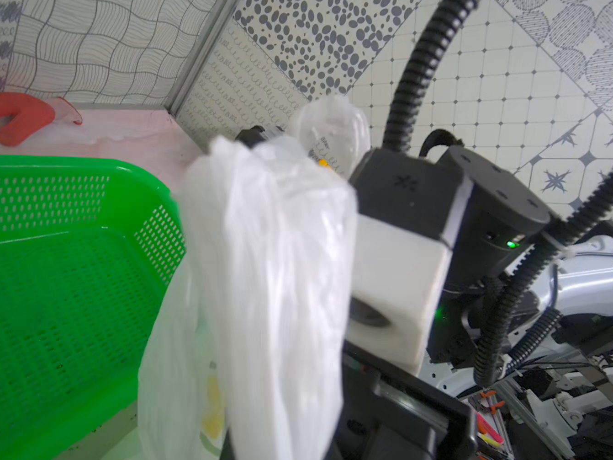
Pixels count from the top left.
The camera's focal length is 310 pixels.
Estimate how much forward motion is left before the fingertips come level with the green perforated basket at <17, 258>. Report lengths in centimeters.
Approx. 24.2 centimeters.

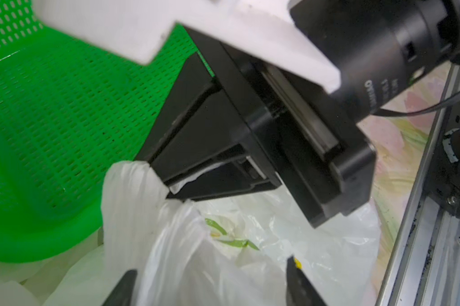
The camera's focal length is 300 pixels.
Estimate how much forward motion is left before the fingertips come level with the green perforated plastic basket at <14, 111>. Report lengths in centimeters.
Approx. 24.1 centimeters.

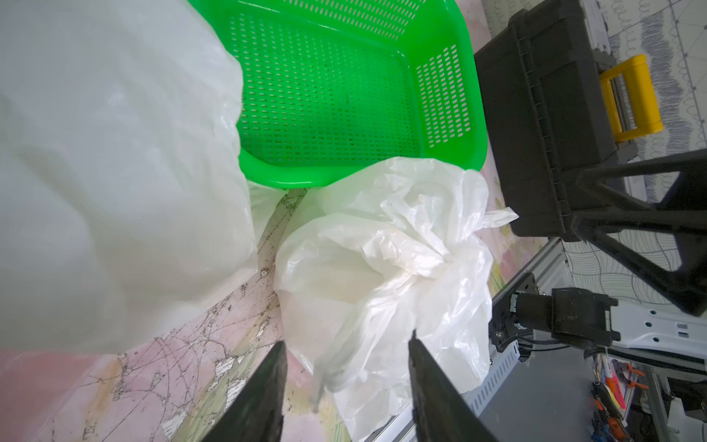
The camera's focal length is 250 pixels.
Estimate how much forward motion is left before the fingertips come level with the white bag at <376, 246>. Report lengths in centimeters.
Approx. 7.2 centimeters.

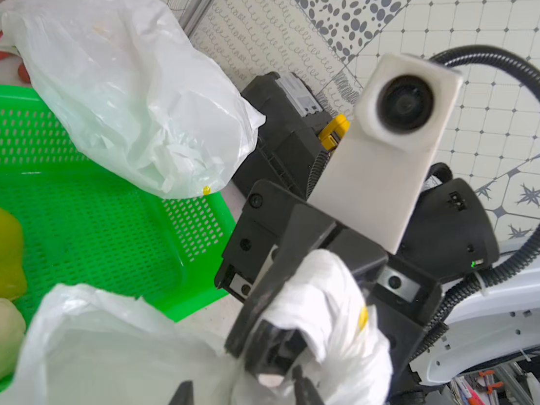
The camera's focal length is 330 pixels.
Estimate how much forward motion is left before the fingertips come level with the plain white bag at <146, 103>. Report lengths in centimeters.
Approx. 35.7 centimeters.

